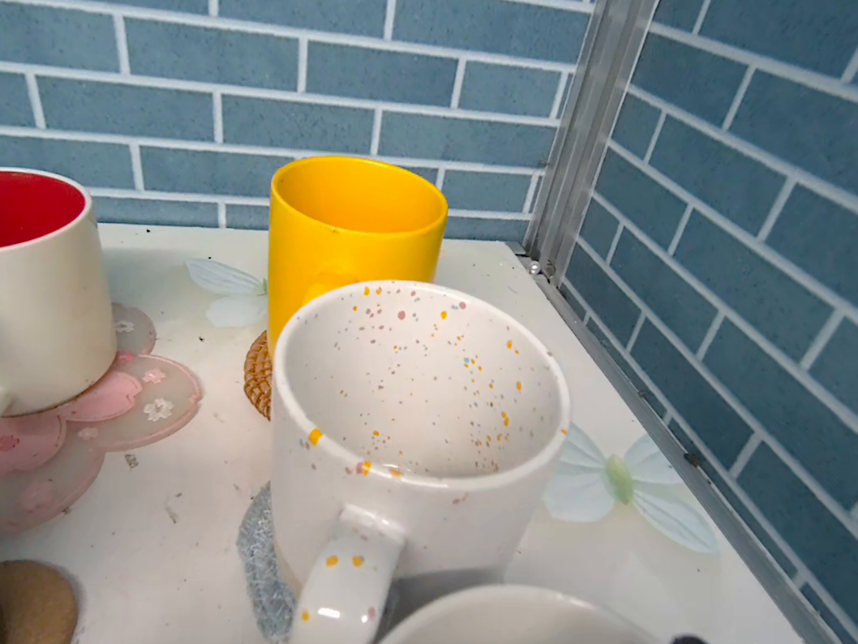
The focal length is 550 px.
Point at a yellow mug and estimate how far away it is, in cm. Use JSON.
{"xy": [385, 216], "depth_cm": 29.0}
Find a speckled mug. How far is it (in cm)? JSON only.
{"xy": [423, 414], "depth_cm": 22.9}
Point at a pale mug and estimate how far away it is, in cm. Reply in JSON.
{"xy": [34, 313], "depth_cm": 23.0}
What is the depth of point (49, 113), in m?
0.40
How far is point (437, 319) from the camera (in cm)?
20.4
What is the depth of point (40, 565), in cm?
20.0
